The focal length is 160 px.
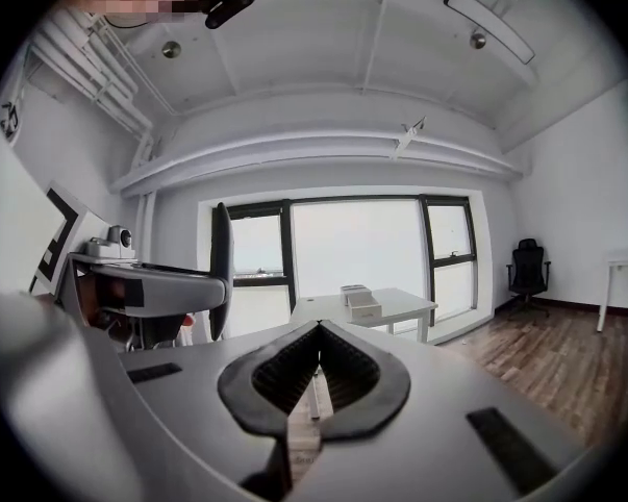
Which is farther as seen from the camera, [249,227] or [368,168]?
[249,227]

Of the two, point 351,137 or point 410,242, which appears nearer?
point 351,137

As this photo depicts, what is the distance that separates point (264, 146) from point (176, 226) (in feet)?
4.248

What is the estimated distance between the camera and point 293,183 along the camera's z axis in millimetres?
1417

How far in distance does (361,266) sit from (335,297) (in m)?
0.596

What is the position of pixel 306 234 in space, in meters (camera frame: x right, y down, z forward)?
(-0.081, -0.179, 1.735)

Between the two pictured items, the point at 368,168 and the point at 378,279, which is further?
the point at 378,279

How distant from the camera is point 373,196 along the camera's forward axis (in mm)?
1692

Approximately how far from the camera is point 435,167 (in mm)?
1391

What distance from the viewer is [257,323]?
5.567 feet

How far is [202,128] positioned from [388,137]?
5.817 ft

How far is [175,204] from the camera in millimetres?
1428

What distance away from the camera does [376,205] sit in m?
1.742

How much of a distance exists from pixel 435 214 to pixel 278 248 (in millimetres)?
2019

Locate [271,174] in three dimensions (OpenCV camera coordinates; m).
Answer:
(-0.426, -0.751, 1.425)

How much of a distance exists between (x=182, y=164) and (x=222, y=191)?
1.527 feet

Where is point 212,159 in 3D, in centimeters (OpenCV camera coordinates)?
(-86.1, -75.9, 108.3)

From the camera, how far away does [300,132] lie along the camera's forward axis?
93.3cm

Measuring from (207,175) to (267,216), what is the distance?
776mm

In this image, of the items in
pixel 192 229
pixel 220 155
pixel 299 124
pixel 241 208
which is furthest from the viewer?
pixel 241 208

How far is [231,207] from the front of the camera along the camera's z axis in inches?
66.98

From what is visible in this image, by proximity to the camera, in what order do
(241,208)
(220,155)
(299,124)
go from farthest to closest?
(241,208) → (220,155) → (299,124)

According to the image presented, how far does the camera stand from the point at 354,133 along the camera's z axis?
0.947 m
